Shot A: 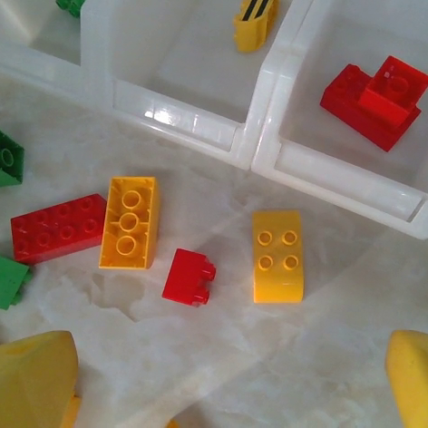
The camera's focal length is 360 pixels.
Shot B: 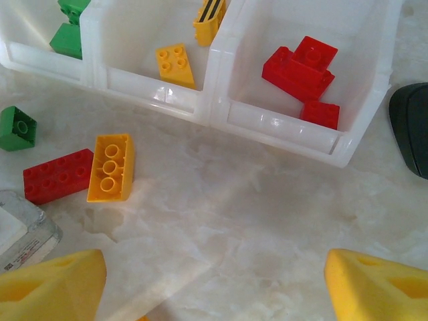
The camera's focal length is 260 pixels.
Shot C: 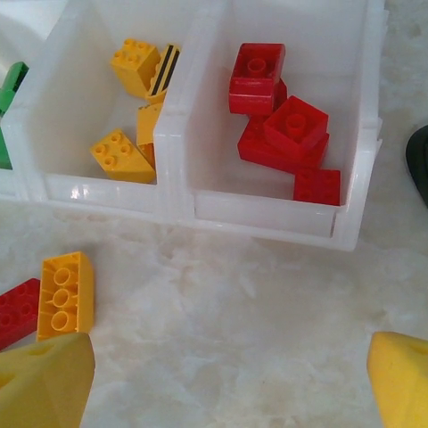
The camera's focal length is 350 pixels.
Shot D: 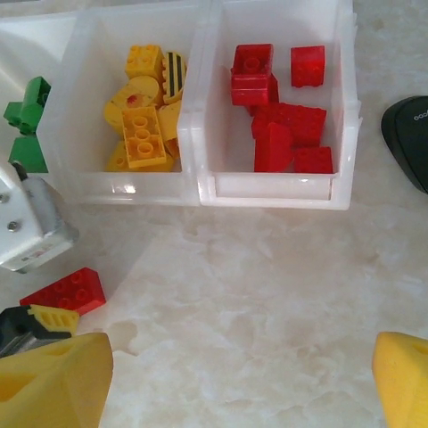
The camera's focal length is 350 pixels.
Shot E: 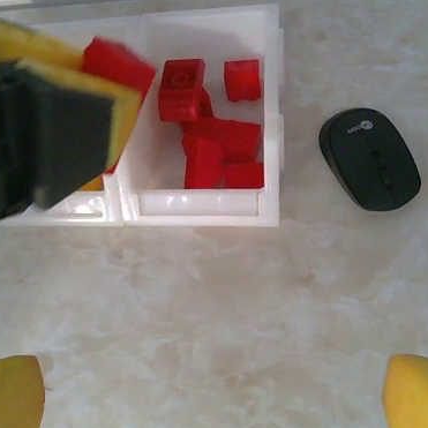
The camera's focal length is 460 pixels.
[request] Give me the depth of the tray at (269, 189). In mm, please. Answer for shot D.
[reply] The camera sees the tray at (269, 189) at a depth of 276 mm.
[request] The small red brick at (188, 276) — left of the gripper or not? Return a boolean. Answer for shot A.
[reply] True
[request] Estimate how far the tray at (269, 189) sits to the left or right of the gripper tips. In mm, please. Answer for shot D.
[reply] Centering the tool tip on the tray at (269, 189) calls for a sideways translation of 22 mm to the right.
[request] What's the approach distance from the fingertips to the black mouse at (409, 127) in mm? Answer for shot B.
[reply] The approach-axis offset between the TCP and the black mouse at (409, 127) is 148 mm.
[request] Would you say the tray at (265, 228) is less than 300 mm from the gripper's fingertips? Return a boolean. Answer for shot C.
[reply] True
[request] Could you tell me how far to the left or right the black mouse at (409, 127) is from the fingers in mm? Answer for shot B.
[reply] With respect to the gripper tips, the lateral displacement of the black mouse at (409, 127) is 170 mm to the right.
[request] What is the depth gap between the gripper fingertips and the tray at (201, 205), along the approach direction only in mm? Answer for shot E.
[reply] Along where the gripper points, the separation between its tips and the tray at (201, 205) is 238 mm.
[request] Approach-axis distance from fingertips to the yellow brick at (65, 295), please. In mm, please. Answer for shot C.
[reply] Only counting the approach direction, the yellow brick at (65, 295) is forward of the fingertip plane by 137 mm.
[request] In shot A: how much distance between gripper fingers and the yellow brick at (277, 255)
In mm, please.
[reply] Measured from the fingertips, the yellow brick at (277, 255) is 140 mm away.
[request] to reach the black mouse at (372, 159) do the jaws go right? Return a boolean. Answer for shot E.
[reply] True
